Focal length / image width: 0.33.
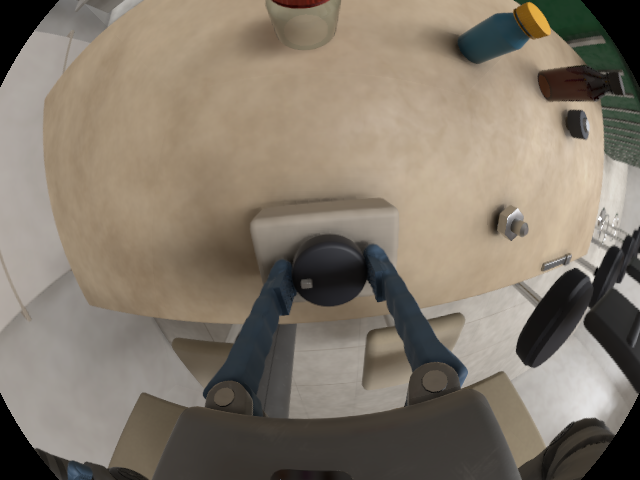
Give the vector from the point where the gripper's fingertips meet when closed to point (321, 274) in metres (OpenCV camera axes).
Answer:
(-0.007, 0.001, -0.015)

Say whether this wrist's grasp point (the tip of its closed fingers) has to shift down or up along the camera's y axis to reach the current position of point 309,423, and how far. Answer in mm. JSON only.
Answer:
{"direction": "down", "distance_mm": 24}

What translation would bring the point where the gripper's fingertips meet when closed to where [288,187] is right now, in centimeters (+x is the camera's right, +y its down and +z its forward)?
(-4.3, -8.4, 5.7)

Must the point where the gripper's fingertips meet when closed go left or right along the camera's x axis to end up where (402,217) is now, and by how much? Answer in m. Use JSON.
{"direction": "right", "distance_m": 0.093}

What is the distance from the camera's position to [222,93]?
18.5 centimetres

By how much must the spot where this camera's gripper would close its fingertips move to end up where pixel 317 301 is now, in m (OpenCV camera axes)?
(-0.010, 0.025, -0.005)

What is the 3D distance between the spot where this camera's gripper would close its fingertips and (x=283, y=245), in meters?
0.044

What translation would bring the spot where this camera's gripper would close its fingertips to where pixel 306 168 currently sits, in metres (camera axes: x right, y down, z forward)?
(-0.022, -0.103, 0.049)

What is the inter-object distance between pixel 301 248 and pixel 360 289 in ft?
0.188

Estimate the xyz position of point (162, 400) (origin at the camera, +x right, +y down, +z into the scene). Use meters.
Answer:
(-0.576, 0.587, 0.469)

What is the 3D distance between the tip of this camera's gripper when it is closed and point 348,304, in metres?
0.143

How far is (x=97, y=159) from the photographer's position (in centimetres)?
19.5

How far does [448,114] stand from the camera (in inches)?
7.71

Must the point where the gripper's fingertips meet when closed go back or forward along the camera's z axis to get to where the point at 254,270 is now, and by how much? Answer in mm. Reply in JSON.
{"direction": "forward", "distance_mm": 98}

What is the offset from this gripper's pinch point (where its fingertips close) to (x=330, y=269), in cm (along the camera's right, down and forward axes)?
(0.0, -0.3, -1.7)

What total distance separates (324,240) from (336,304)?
0.056 metres

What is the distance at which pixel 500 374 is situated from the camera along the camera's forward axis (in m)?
0.418

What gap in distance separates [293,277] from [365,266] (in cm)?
5.6

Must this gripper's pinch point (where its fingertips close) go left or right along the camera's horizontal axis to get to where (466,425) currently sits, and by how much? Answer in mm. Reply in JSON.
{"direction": "right", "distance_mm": 28}

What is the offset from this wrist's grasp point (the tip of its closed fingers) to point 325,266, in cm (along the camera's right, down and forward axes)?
(-0.4, -0.6, -1.8)
